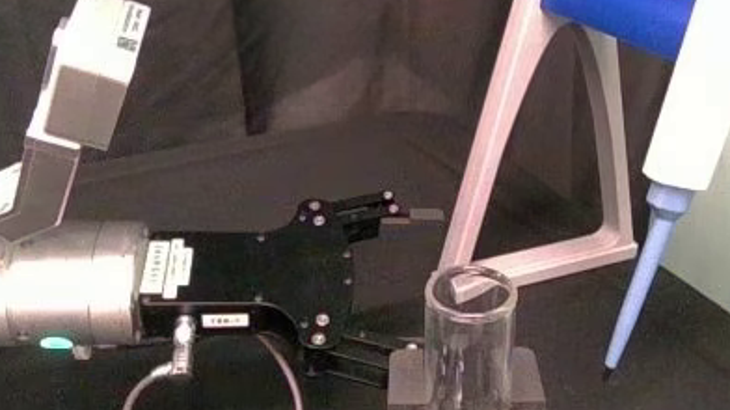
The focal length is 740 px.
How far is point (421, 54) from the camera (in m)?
0.849
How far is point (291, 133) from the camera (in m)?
0.805
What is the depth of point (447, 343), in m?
0.138
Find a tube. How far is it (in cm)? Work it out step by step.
Position in the image: (468, 299)
Edge pixels: (431, 395), (509, 395)
Size in the image = 509 - 431 = 78 px
True size ≈ 1.5 cm
Distance from the camera = focal length × true size / size in the image = 740 × 1.5 / 78 = 14.2 cm
